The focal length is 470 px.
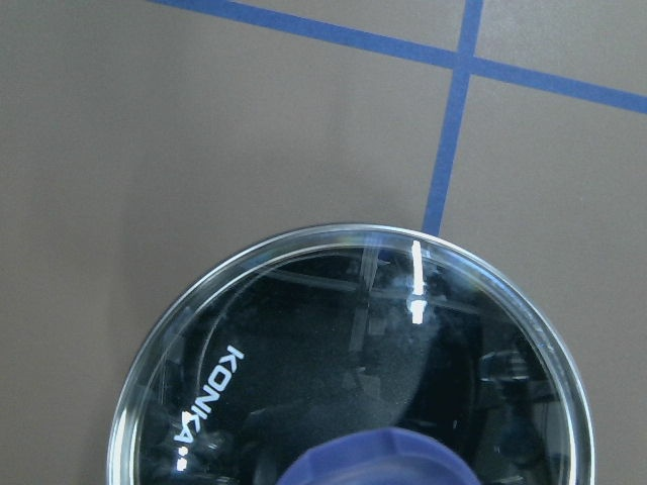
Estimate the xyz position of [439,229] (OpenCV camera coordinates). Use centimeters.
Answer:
(6.5, -0.8, 26.2)

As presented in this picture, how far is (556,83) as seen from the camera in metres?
0.27

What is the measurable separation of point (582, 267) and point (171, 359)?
0.738 ft

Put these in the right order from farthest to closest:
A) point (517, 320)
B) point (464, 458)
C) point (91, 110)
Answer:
point (91, 110), point (464, 458), point (517, 320)

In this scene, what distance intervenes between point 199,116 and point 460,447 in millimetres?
216

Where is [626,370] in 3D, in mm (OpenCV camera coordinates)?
(173, 72, 268)

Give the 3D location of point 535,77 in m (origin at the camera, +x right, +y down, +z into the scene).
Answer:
(0.120, -0.095, 0.266)

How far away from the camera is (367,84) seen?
260 mm

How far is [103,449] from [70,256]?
0.10 metres

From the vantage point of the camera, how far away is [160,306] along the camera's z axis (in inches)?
9.97

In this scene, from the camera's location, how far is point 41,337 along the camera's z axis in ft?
0.82

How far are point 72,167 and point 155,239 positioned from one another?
0.06 metres

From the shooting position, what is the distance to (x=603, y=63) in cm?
26.8

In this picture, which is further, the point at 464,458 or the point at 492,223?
the point at 492,223

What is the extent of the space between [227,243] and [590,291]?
20.6 centimetres

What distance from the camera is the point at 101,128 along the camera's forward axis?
0.827 ft

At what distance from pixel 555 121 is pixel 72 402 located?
1.010ft

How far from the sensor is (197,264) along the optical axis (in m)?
0.26

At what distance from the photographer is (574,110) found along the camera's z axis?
0.875 feet

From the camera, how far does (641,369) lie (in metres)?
0.27

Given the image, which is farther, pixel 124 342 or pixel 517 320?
pixel 124 342

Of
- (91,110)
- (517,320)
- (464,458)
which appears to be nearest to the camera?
(517,320)

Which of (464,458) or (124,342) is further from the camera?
(124,342)
